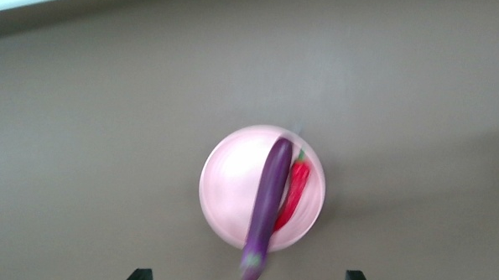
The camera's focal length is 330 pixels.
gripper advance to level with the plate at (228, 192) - 0.37 m
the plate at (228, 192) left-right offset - Left: 0.06 m
